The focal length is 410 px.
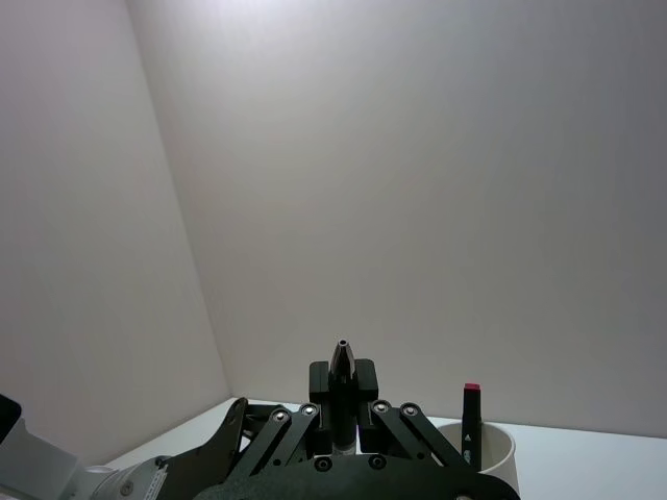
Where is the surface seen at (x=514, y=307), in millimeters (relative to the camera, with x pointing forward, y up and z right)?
(532, -75, 239)

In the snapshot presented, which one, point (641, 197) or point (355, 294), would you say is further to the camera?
point (355, 294)

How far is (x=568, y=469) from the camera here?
44.3 cm

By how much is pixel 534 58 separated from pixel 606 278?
26.4cm

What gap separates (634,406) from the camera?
0.464 m

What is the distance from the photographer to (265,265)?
2.686ft

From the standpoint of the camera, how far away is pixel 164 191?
933 mm

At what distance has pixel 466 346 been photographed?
23.04 inches

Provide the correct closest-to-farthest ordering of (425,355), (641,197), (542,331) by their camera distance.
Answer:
1. (641,197)
2. (542,331)
3. (425,355)

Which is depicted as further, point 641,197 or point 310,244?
point 310,244

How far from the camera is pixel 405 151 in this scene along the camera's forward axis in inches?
23.10

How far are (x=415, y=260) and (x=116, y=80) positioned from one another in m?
0.759

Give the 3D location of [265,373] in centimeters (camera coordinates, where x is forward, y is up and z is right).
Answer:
(88.4, -26.6, -14.2)

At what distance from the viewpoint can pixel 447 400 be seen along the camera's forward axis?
62.1cm

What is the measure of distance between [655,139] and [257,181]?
600 millimetres

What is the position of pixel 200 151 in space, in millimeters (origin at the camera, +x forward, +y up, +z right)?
(883, 214, -281)

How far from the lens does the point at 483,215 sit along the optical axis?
536 mm

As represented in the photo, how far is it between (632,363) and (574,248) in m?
0.142

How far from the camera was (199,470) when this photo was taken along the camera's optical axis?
0.227 meters

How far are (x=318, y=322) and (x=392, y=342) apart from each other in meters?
0.154

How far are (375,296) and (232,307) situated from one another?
15.09 inches

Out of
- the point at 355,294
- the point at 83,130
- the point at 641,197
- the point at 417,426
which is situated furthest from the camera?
the point at 83,130

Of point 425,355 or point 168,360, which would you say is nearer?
point 425,355
